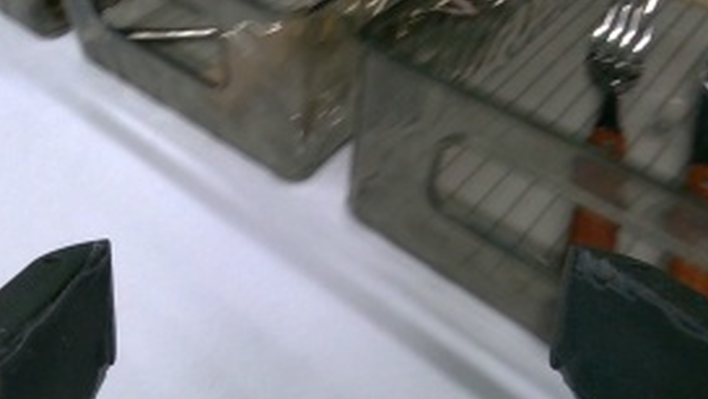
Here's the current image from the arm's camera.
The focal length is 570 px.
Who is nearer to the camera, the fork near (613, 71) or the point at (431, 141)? The point at (431, 141)
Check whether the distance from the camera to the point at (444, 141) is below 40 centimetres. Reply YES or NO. YES
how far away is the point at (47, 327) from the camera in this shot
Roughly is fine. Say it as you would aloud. Seven centimetres
